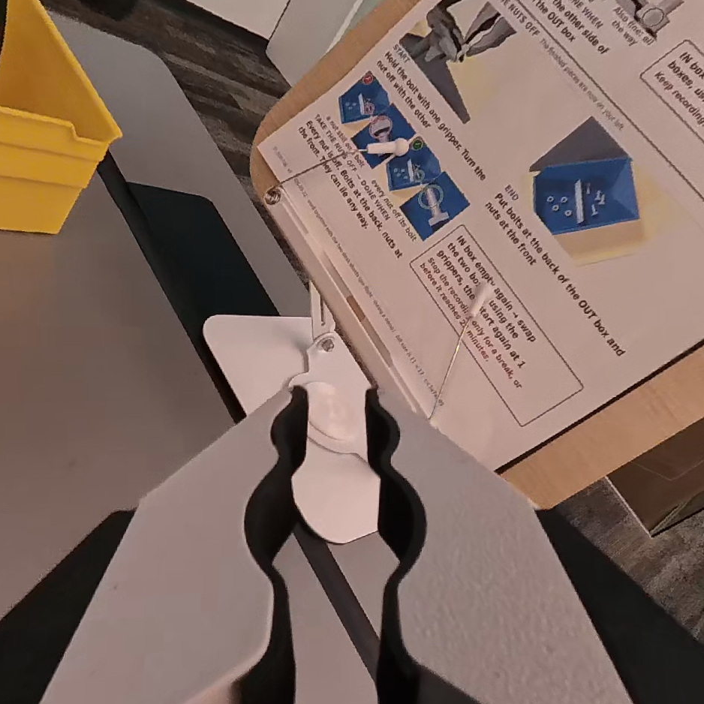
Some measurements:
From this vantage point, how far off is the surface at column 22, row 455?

34.3 cm

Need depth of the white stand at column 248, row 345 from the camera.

53.1 cm

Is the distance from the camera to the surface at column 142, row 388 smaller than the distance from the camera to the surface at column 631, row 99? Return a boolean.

false

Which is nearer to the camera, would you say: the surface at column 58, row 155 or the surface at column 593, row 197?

the surface at column 593, row 197

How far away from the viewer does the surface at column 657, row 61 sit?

36.1 cm

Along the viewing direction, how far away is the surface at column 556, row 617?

7.3 cm

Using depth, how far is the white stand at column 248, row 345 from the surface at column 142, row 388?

11.9 cm

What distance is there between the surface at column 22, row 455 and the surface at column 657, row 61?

41.8 cm

